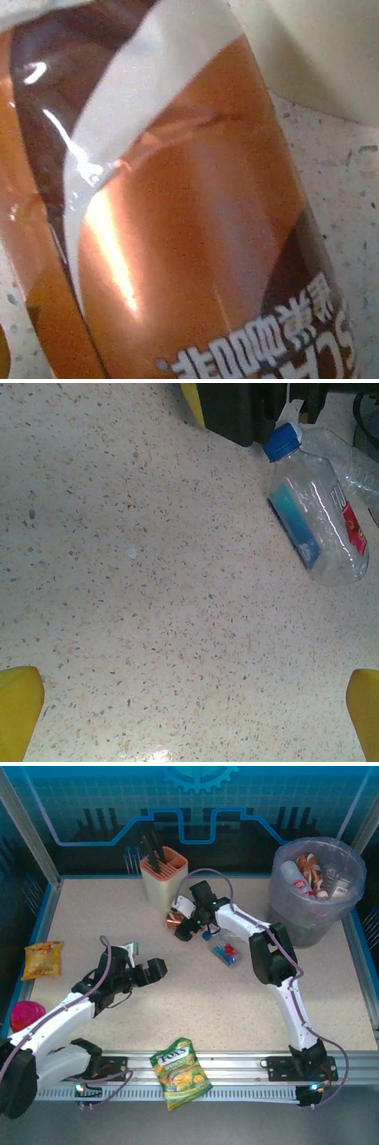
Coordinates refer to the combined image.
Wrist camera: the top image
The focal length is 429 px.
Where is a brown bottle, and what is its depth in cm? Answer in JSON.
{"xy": [165, 246], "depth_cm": 6.0}
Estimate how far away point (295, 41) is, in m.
0.108
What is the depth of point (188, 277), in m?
0.060
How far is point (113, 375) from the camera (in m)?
0.062
